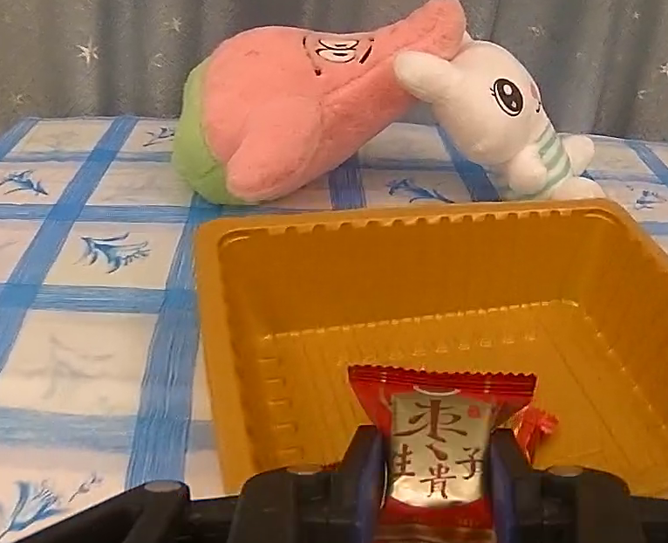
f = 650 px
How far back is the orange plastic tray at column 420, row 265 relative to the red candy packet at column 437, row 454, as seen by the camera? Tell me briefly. 243 millimetres behind.
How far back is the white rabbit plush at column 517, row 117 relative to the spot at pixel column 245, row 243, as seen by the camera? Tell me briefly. 99 millimetres behind.
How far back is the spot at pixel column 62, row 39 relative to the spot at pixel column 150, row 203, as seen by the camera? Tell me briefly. 137 millimetres behind.
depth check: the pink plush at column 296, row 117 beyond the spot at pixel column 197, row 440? yes
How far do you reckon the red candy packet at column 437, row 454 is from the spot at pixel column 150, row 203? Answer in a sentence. The distance is about 422 millimetres.
